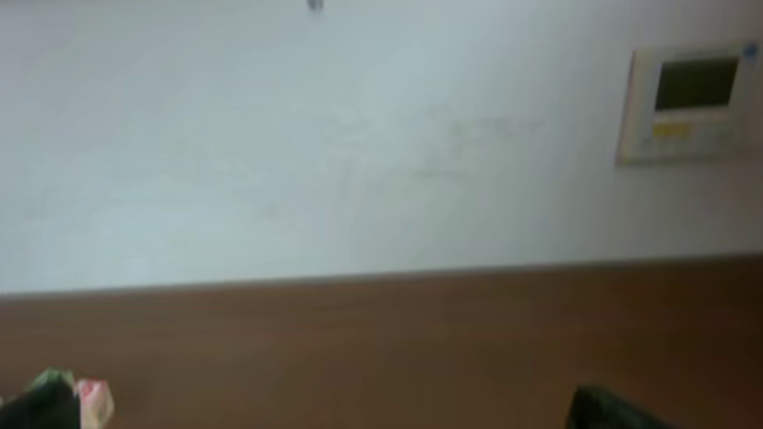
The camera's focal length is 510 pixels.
the block @ (92,388) ahead of fingertips along the tool axis	285 mm
the block @ (92,388) offset from gripper (L/R)	Left: 210 mm
